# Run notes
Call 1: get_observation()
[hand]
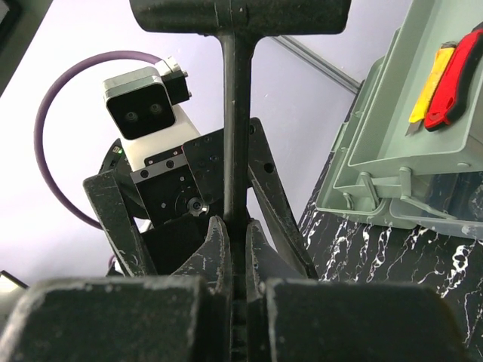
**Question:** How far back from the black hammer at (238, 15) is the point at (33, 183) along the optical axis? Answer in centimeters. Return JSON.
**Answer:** {"estimate_cm": 70.3}

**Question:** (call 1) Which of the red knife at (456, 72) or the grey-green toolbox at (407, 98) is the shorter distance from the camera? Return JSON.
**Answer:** {"estimate": "red knife"}

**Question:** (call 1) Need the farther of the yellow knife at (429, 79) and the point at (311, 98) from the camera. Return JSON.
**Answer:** {"estimate": "point at (311, 98)"}

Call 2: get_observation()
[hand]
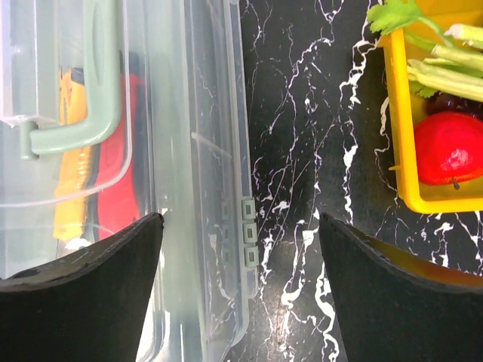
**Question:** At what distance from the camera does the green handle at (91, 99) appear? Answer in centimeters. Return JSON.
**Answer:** {"estimate_cm": 16.2}

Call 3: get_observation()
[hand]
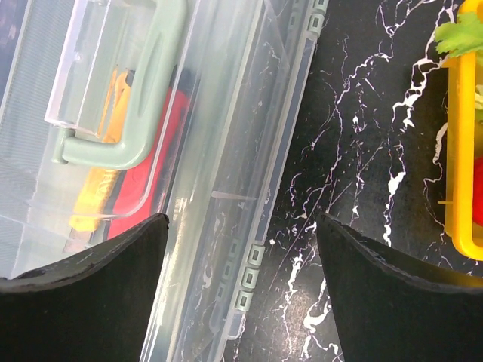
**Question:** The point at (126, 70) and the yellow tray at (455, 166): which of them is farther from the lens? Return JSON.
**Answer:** {"estimate": "yellow tray at (455, 166)"}

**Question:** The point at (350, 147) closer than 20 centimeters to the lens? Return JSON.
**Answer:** {"estimate": false}

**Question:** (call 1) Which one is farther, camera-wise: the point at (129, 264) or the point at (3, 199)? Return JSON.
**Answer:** {"estimate": "point at (3, 199)"}

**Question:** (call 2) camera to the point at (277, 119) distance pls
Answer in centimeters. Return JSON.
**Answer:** {"estimate_cm": 36.7}

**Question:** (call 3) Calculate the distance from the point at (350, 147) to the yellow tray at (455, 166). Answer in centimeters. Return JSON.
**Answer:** {"estimate_cm": 10.5}

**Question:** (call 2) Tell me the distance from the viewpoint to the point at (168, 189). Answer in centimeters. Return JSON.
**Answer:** {"estimate_cm": 17.0}

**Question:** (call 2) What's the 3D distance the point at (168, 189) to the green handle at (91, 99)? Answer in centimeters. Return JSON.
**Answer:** {"estimate_cm": 6.5}

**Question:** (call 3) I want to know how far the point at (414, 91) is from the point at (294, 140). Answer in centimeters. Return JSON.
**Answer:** {"estimate_cm": 14.5}

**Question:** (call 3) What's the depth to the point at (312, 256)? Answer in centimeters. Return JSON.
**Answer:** {"estimate_cm": 34.4}

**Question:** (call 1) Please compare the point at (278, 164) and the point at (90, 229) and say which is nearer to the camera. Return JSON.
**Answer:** {"estimate": "point at (90, 229)"}

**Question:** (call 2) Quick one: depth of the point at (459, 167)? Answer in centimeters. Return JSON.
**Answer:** {"estimate_cm": 28.0}

